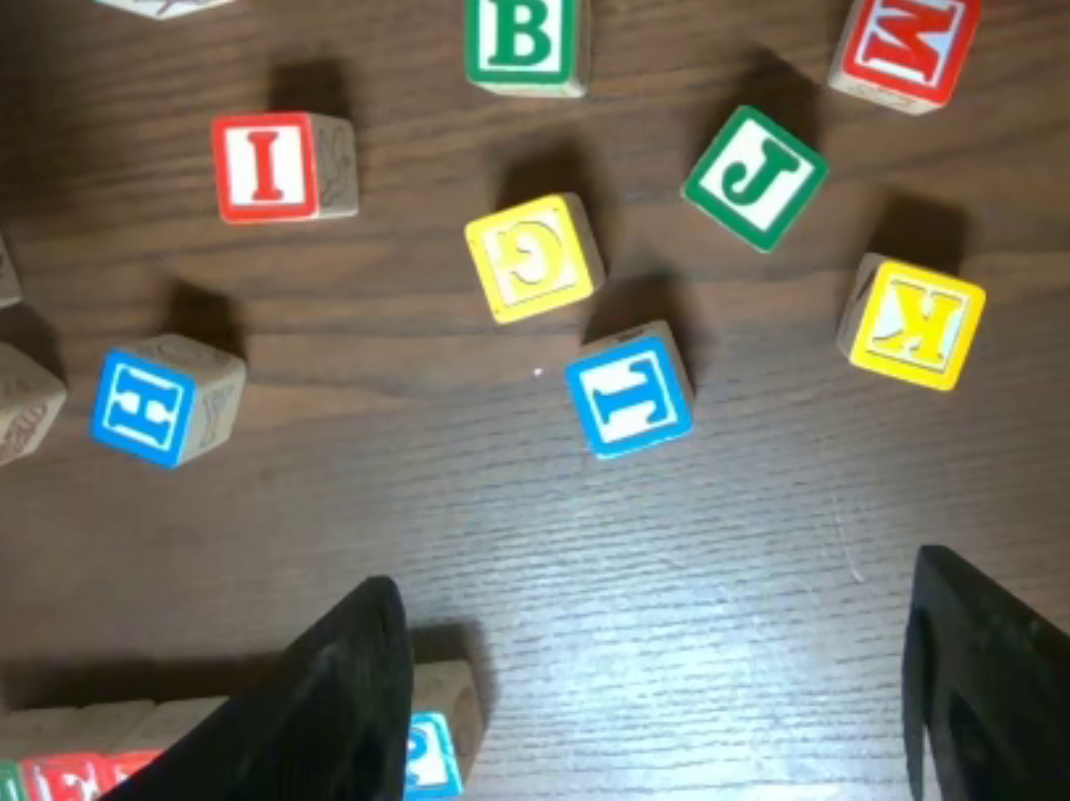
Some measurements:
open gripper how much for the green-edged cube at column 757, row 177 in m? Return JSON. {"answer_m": 0.029}
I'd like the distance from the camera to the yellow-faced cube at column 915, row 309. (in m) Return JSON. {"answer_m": 0.234}
